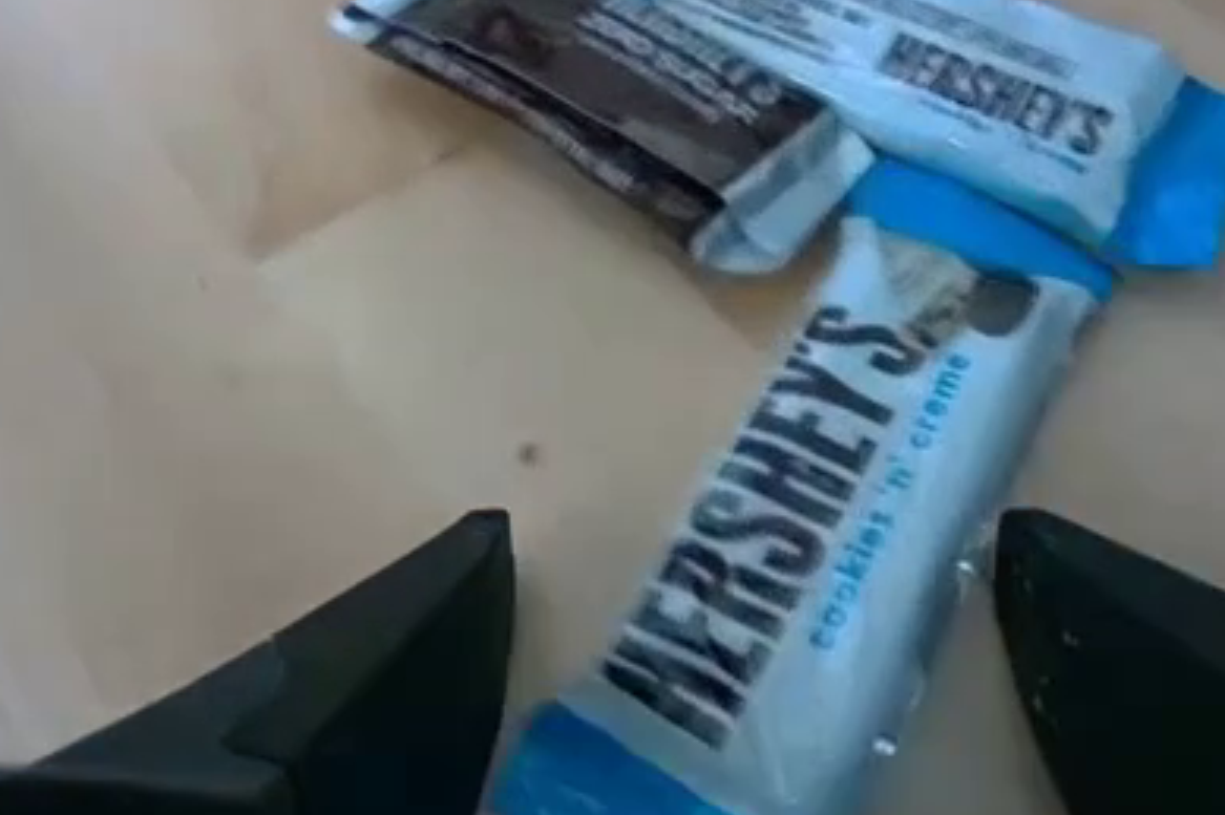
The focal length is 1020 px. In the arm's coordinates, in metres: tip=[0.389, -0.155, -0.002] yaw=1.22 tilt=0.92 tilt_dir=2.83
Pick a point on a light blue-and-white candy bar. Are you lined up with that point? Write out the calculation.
Light blue-and-white candy bar: pixel (826, 511)
Spot straight below the gripper: (761, 552)
Gap right in the image ≈ 0.007 m
Gap up in the image ≈ 0.001 m
Image right, in the arm's axes = (cos(yaw), sin(yaw)) = (cos(1.22), sin(1.22)) = (0.344, 0.939)
Image up, in the arm's axes = (-sin(yaw), cos(yaw)) = (-0.939, 0.344)
Move = gap right × image right + gap up × image up = 0.007 × (0.344, 0.939) + 0.001 × (-0.939, 0.344) = (0.001, 0.007) m
Goal = tip + move = (0.389, -0.155) + (0.001, 0.007) = (0.390, -0.148) m
Length of the move = √(0.001² + 0.007²) = 0.007 m
Lined up (within 0.02 m)? 0.007 < 0.02, so yes
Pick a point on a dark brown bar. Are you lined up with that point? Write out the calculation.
Dark brown bar: pixel (593, 67)
Spot straight below the gripper: (761, 552)
Gap right in the image ≈ -0.019 m
Gap up in the image ≈ 0.062 m
Image right, in the arm's axes = (cos(yaw), sin(yaw)) = (cos(1.22), sin(1.22)) = (0.344, 0.939)
Image up, in the arm's axes = (-sin(yaw), cos(yaw)) = (-0.939, 0.344)
Move = gap right × image right + gap up × image up = -0.019 × (0.344, 0.939) + 0.062 × (-0.939, 0.344) = (-0.065, 0.003) m
Goal = tip + move = (0.389, -0.155) + (-0.065, 0.003) = (0.324, -0.152) m
Length of the move = √((-0.065)² + 0.003²) = 0.065 m
Lined up (within 0.02 m)? 0.065 ≥ 0.02, so no
